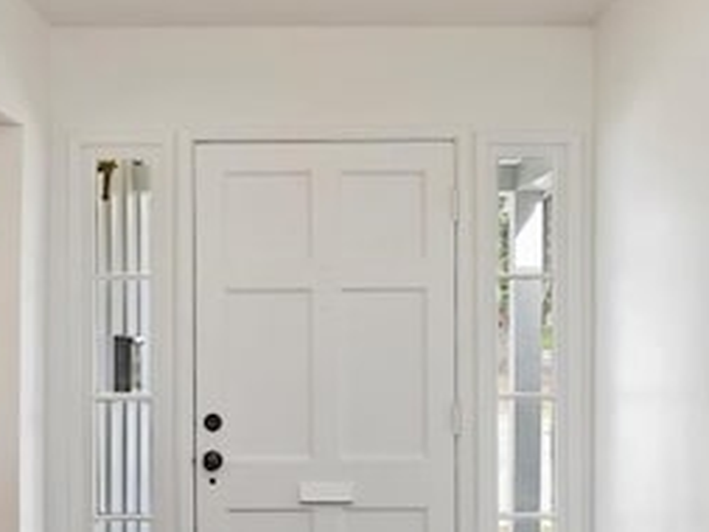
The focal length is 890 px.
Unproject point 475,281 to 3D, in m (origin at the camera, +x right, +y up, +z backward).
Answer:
(0.43, -0.06, -3.20)

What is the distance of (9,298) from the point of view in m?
2.86

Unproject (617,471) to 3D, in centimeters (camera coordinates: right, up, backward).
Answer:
(86, -68, -292)

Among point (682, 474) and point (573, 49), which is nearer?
point (682, 474)

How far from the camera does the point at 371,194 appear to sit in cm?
323

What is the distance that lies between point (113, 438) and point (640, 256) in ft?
6.28

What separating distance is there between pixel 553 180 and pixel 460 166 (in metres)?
0.35

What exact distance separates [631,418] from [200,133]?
1.75 m

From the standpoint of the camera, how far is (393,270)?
10.5 ft

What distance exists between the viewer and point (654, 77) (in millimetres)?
2678

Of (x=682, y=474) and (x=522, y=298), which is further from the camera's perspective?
(x=522, y=298)

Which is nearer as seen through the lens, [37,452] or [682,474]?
[682,474]

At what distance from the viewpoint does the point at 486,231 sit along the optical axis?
3216 millimetres

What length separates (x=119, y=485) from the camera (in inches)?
125

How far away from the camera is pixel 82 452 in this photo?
3120mm

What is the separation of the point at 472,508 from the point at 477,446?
0.73 feet

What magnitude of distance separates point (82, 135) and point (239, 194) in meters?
0.59

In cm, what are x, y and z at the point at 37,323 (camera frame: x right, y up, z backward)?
(-109, -20, -302)

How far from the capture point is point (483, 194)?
10.6 feet

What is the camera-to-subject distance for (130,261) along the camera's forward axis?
3.23 meters

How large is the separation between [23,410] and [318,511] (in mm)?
1084
